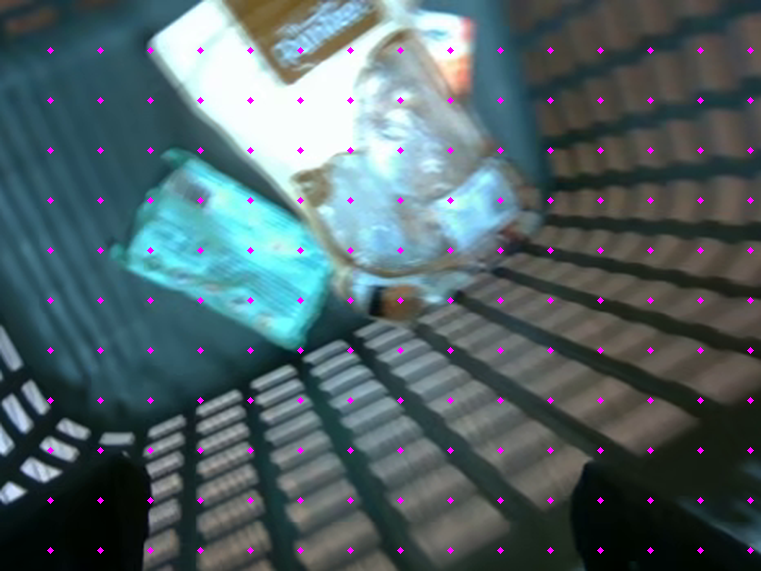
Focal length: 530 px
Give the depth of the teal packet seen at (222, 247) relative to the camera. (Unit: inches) 12.3 in
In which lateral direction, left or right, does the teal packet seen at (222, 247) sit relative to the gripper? Left
